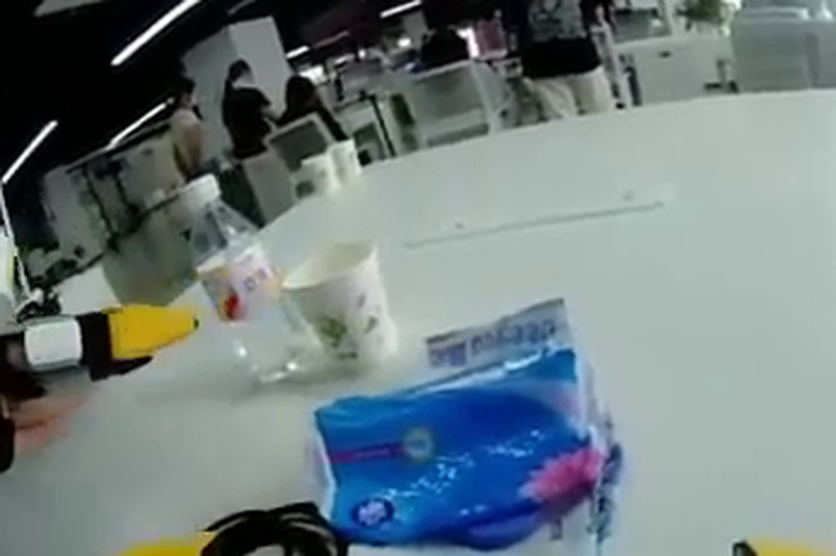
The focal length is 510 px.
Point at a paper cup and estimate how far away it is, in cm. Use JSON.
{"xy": [334, 288], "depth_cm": 33.9}
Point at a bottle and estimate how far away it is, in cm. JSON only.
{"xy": [233, 264], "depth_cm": 35.7}
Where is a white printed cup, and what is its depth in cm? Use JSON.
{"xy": [344, 155], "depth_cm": 109.7}
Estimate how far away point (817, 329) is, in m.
0.26
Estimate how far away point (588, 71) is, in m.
2.31
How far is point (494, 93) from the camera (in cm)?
270.5
